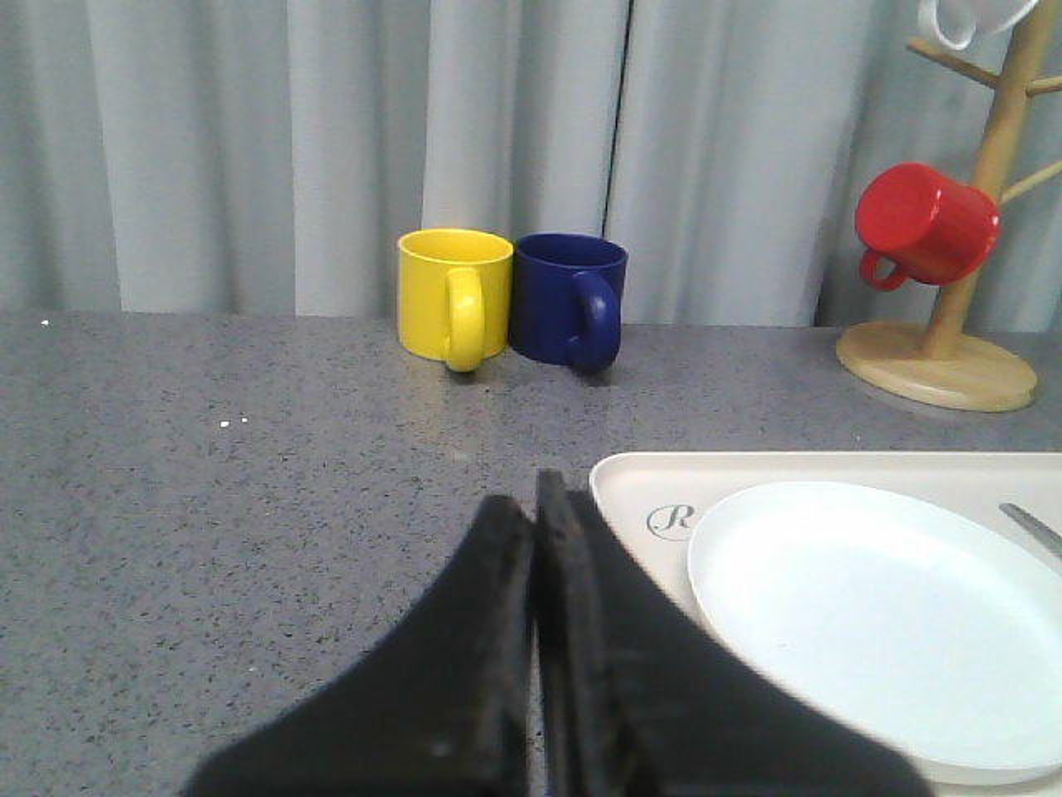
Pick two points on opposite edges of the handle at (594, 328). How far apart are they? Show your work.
True span: about 7.1 cm
Edge pixels: (591, 371), (599, 273)
Apparent span = sqrt((599 - 591)^2 + (371 - 273)^2) = 98 px
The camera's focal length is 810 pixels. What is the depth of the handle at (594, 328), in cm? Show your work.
Depth = focal length * true span / apparent span = 810 * 7.1 / 98 = 58.7 cm
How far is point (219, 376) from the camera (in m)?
0.575
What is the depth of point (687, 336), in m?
0.703
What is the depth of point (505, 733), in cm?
6.9
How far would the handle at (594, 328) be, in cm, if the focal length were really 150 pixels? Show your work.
Depth = focal length * true span / apparent span = 150 * 7.1 / 98 = 10.9 cm
